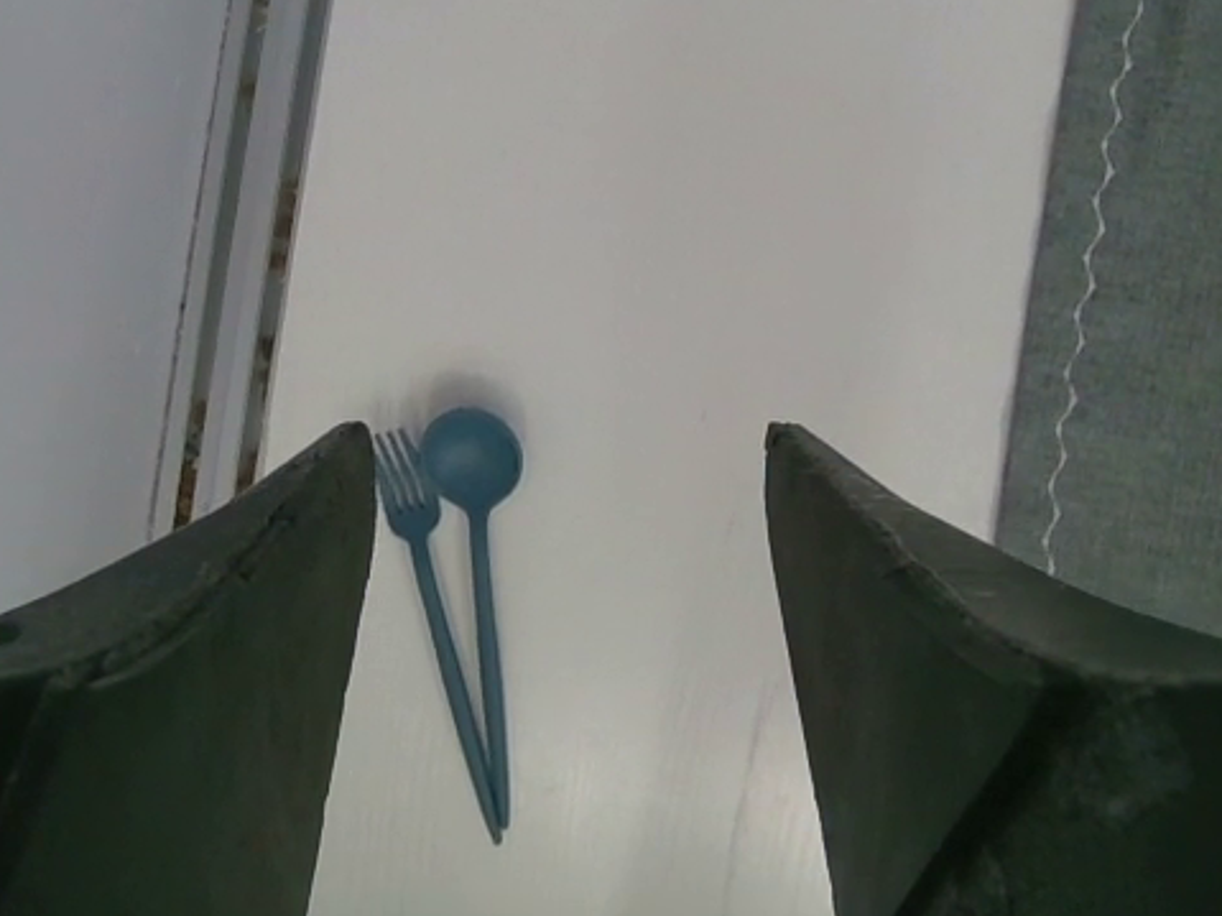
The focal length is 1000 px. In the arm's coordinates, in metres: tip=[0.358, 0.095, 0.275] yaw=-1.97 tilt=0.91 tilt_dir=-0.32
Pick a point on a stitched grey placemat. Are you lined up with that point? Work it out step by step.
Stitched grey placemat: pixel (1200, 424)
Spot straight below the gripper: (640, 384)
Gap right in the image ≈ 0.222 m
Gap up in the image ≈ -0.017 m
Image right, in the arm's axes = (cos(yaw), sin(yaw)) = (cos(-1.97), sin(-1.97)) = (-0.389, -0.921)
Image up, in the arm's axes = (-sin(yaw), cos(yaw)) = (0.921, -0.389)
Move = gap right * image right + gap up * image up = 0.222 * (-0.389, -0.921) + (-0.017) * (0.921, -0.389) = (-0.102, -0.198) m
New position = tip + move = (0.358, 0.095) + (-0.102, -0.198) = (0.256, -0.103) m
Distance to move = sqrt((-0.102)^2 + (-0.198)^2) = 0.223 m
Lined up (within 0.02 m)? 0.223 >= 0.02, so no
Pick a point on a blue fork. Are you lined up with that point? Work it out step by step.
Blue fork: pixel (406, 493)
Spot straight below the gripper: (640, 384)
Gap right in the image ≈ -0.097 m
Gap up in the image ≈ -0.044 m
Image right, in the arm's axes = (cos(yaw), sin(yaw)) = (cos(-1.97), sin(-1.97)) = (-0.389, -0.921)
Image up, in the arm's axes = (-sin(yaw), cos(yaw)) = (0.921, -0.389)
Move = gap right * image right + gap up * image up = -0.097 * (-0.389, -0.921) + (-0.044) * (0.921, -0.389) = (-0.003, 0.106) m
New position = tip + move = (0.358, 0.095) + (-0.003, 0.106) = (0.355, 0.201) m
Distance to move = sqrt((-0.003)^2 + 0.106^2) = 0.106 m
Lined up (within 0.02 m)? 0.106 >= 0.02, so no
